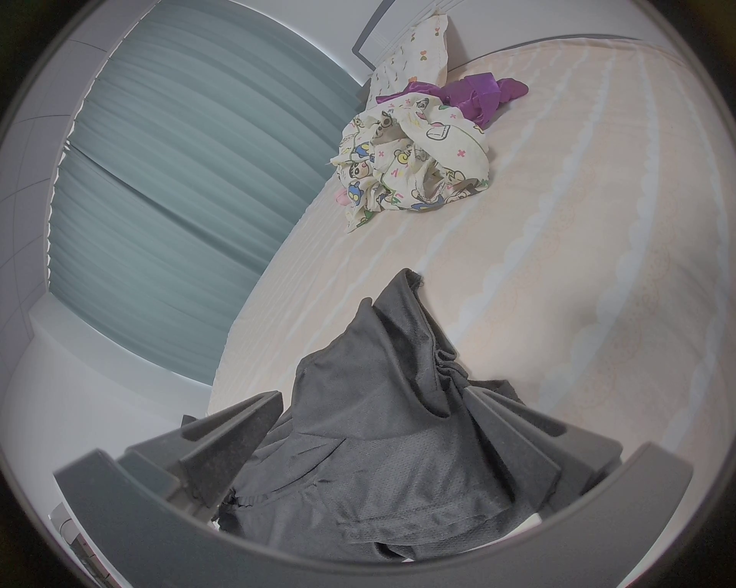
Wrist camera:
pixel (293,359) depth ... 31.1 centimeters
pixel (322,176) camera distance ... 132.3 centimeters
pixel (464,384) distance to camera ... 10.8 centimeters
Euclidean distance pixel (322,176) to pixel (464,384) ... 157.9 centimeters
